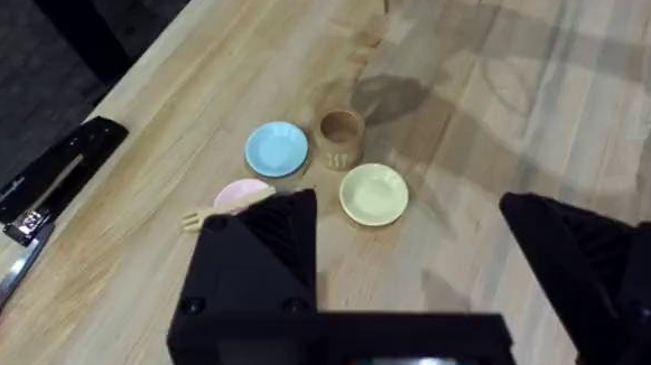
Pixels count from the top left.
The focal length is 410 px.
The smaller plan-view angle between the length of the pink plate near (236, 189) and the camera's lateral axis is 22°.
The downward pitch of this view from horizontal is 65°.
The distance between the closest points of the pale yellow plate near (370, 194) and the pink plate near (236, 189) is 0.086 meters.
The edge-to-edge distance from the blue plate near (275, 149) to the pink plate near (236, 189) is 0.011 meters.
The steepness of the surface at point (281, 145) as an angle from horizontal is 6°.
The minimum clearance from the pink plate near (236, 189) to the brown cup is 0.070 meters.
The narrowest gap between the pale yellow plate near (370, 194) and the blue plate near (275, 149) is 0.057 meters.
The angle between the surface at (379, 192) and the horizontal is 3°.
